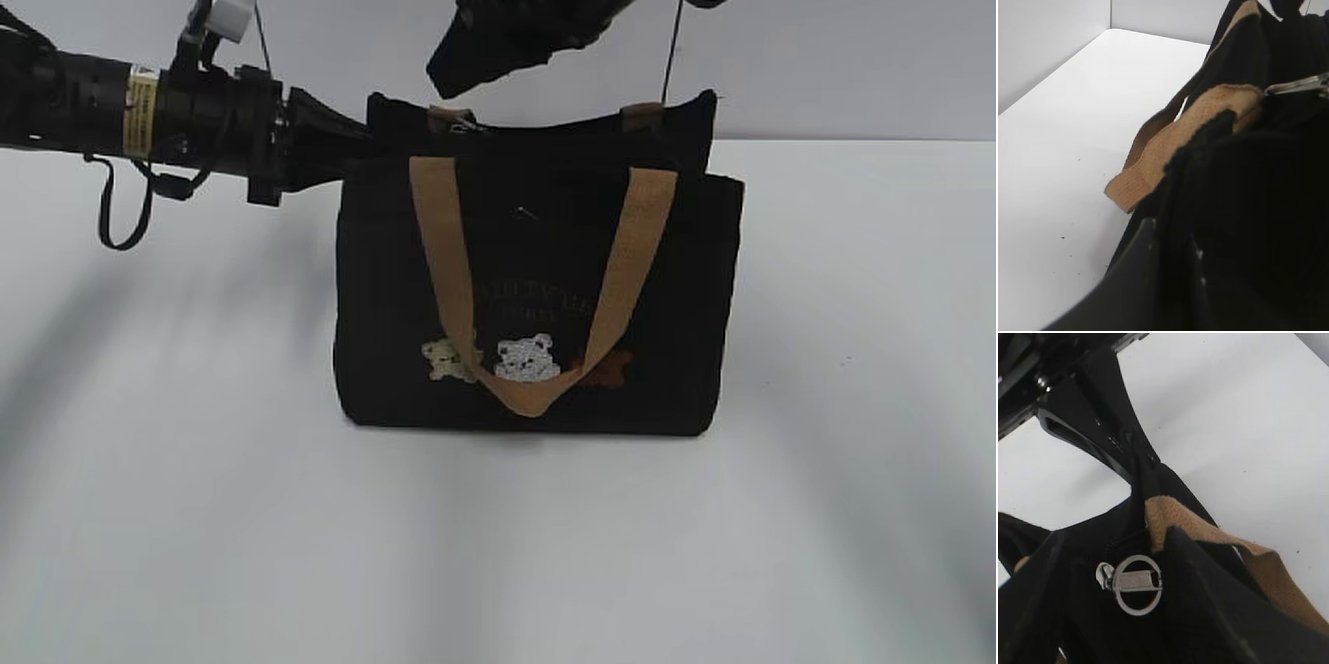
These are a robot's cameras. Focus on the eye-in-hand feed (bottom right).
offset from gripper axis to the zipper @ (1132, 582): right by 7mm; down by 23mm
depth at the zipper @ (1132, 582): 143mm
